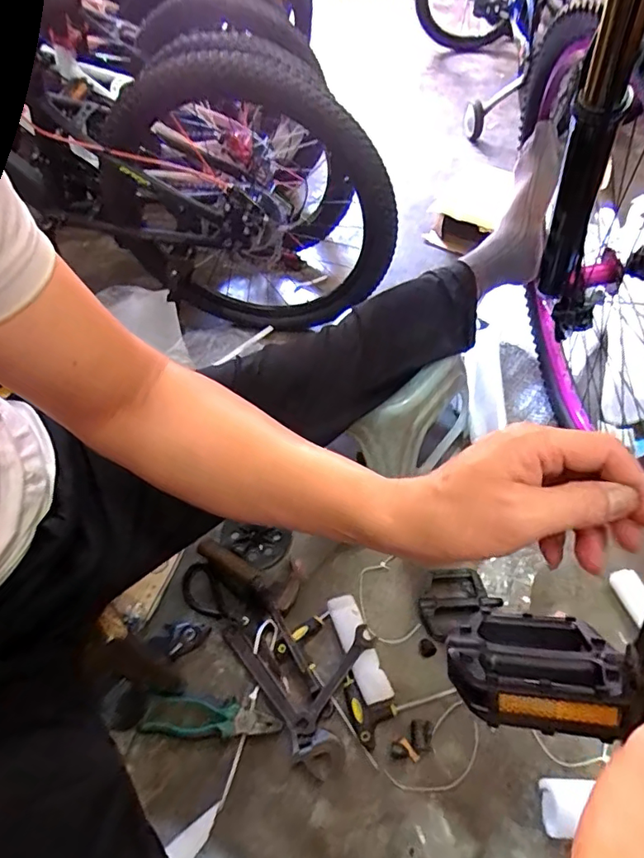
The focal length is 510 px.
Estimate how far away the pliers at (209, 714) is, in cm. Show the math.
Edges: (137, 725), (282, 725)
True size across the line of sight ~ 19.8 cm
Apparent size = 282 - 137 = 145 px
Distance from the camera = focal length * true size / apparent size = 510 * 19.8 / 145 = 69.6 cm
